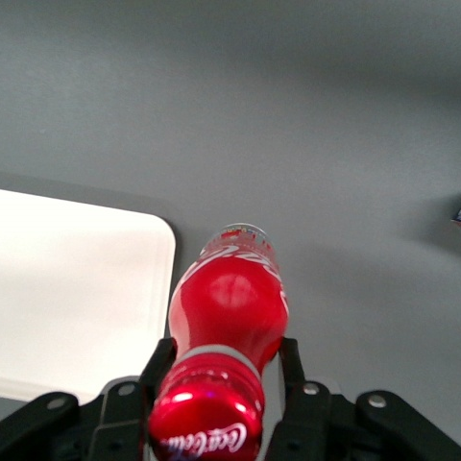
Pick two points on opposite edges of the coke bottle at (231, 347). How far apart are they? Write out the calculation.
Actual size ~ 3.9 cm
Opposite edges: (171, 336), (273, 356)
Size in pixels = sqrt((273 - 171)**2 + (356 - 336)**2) = 104 px
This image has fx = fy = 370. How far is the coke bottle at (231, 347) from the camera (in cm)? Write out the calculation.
Distance from the camera = focal length * actual size / size in pixels = 370 * 3.9 / 104 = 13.9 cm
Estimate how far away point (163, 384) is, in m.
0.106
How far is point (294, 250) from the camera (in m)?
0.444
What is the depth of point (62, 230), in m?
0.445
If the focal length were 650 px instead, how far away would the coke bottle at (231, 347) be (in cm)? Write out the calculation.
Distance from the camera = focal length * actual size / size in pixels = 650 * 3.9 / 104 = 24.4 cm
